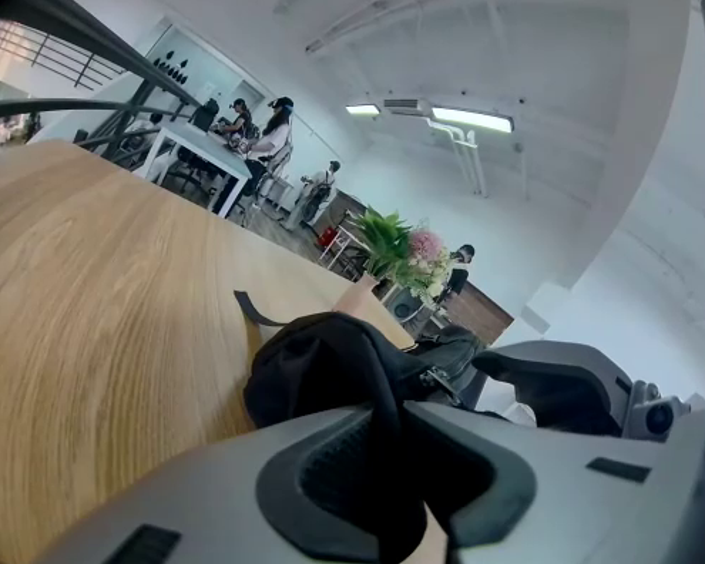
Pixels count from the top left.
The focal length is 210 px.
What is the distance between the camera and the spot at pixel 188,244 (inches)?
13.8in

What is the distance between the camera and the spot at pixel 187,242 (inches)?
13.9in

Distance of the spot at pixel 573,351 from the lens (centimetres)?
9.4cm

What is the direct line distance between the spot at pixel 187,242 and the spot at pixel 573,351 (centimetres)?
53.1cm

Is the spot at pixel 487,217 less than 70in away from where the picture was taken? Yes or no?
no

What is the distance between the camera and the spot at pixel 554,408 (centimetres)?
9.3cm

